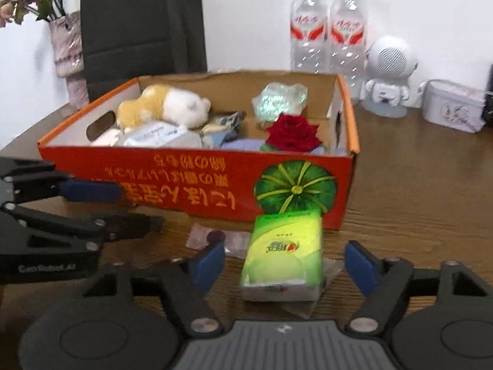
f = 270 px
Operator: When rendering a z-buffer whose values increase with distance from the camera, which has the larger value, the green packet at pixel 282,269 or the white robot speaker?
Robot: the white robot speaker
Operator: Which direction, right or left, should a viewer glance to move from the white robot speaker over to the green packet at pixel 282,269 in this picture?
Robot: left
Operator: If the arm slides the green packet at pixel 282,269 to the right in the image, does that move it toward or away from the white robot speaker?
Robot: toward
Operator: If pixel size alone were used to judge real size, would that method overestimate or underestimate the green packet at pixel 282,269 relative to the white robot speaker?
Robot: overestimate
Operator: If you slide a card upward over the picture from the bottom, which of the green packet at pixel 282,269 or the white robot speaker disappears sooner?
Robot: the green packet
